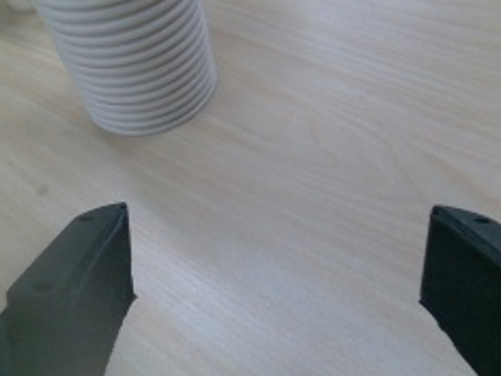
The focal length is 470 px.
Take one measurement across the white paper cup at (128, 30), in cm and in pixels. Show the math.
Actual span ≈ 6.6 cm
Edge pixels: (57, 46), (202, 14)
Apparent span = sqrt((202 - 57)^2 + (46 - 14)^2) = 148 px
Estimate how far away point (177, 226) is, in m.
0.199
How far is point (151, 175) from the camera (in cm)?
21.8
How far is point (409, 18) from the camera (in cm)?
26.1
